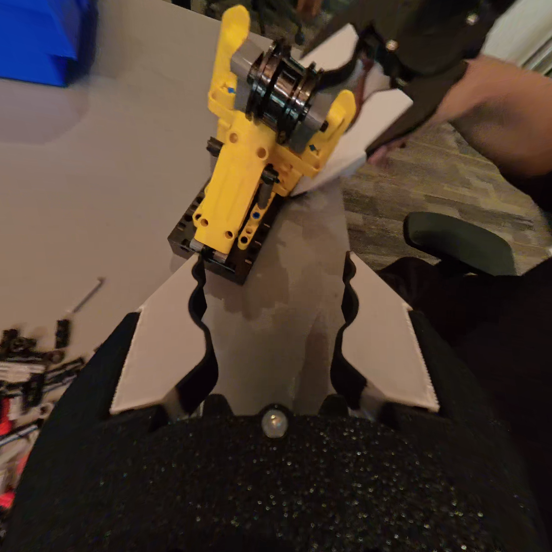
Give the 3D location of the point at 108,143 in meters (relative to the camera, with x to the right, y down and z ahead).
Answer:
(-0.135, -0.107, 0.187)

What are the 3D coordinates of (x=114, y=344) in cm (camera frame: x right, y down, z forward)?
(-5.2, 2.2, 7.5)

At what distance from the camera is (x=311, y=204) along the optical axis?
0.224m

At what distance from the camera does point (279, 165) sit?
0.143m

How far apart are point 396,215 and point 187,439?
155.2 cm

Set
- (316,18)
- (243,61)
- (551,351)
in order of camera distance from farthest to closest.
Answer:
(316,18) > (551,351) > (243,61)

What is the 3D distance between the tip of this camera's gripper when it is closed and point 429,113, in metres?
0.139

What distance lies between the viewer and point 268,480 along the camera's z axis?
4.4 centimetres

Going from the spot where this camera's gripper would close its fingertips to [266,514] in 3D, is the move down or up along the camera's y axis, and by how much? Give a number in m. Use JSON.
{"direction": "down", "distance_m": 0.055}

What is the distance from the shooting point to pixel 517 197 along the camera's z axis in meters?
1.841

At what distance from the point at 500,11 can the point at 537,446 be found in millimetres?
294

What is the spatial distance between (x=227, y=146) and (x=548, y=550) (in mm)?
318

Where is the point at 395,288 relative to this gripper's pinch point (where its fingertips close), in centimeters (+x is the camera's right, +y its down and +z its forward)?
(18.4, 3.3, 20.3)

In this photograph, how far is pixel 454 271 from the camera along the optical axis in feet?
1.367

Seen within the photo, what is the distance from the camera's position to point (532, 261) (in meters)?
1.576

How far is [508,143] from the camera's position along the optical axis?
0.232 meters

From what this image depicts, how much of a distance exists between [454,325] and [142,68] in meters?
0.423

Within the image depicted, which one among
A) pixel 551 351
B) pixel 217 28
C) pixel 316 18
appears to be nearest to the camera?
pixel 551 351

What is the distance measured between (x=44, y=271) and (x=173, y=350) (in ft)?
0.439

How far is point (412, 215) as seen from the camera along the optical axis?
396 mm

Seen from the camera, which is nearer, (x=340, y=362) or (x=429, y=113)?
(x=340, y=362)

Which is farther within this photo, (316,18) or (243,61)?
(316,18)

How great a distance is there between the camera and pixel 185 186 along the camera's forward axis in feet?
0.631

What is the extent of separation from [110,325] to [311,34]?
2.575 meters

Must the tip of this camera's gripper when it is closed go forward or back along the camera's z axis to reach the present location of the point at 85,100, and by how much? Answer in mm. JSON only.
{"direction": "forward", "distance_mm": 42}

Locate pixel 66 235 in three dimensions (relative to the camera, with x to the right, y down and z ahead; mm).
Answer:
(-140, -27, 154)

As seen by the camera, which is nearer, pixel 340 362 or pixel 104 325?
pixel 340 362
